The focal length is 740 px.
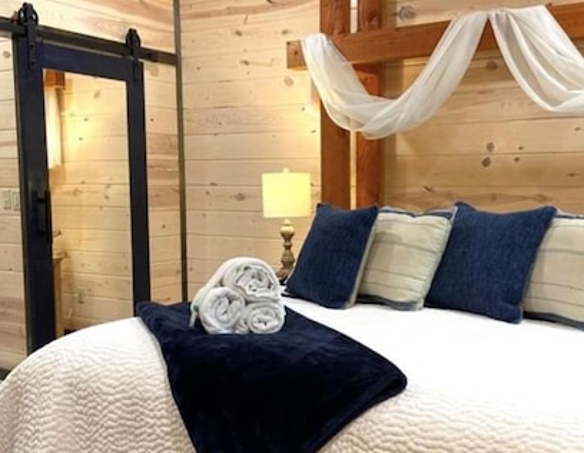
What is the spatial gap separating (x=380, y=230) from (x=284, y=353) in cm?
117

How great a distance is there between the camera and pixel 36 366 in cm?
220

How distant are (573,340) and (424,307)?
2.37 ft

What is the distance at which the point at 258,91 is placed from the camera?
173 inches

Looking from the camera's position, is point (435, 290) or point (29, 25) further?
point (29, 25)

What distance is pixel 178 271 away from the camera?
4789 millimetres

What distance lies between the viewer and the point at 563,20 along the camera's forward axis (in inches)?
124

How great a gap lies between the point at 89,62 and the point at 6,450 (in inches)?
99.9

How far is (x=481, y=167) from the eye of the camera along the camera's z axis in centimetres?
361

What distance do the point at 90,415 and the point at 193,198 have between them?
2770 mm

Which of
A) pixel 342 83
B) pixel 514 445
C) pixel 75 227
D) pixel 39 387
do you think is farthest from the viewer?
pixel 75 227

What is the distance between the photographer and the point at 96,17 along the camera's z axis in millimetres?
4267

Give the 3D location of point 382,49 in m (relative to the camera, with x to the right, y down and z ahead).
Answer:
(0.45, -0.87, 3.64)

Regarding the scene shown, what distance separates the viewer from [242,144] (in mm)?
4496

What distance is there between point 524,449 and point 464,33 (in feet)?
7.34

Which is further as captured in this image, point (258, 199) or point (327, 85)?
point (258, 199)

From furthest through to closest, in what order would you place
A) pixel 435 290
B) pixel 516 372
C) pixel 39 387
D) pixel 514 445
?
pixel 435 290
pixel 39 387
pixel 516 372
pixel 514 445

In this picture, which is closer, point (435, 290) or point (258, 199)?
point (435, 290)

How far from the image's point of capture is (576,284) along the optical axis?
2.42m

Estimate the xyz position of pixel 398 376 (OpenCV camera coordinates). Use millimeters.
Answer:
(251, 352, 1710)

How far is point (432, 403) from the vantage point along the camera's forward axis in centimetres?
161

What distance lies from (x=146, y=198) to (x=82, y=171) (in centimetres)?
45

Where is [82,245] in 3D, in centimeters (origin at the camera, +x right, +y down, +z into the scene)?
(-120, 11, 432)
